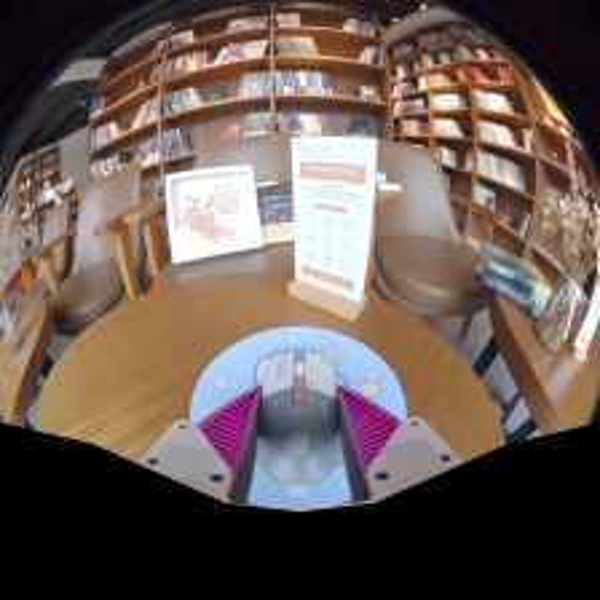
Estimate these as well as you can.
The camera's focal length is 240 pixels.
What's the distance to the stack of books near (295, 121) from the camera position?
Roughly 129.0 cm.
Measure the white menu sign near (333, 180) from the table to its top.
It's 20.6 cm tall.
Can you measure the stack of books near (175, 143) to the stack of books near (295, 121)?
~91.1 cm
